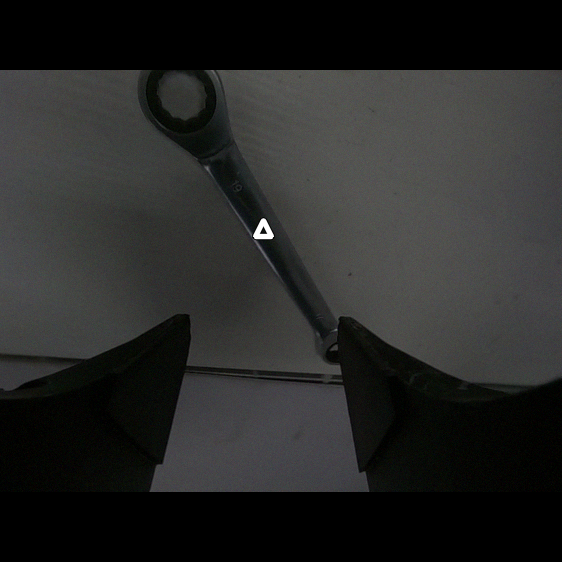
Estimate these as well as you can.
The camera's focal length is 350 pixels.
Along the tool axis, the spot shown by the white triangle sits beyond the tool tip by 0.07 meters.
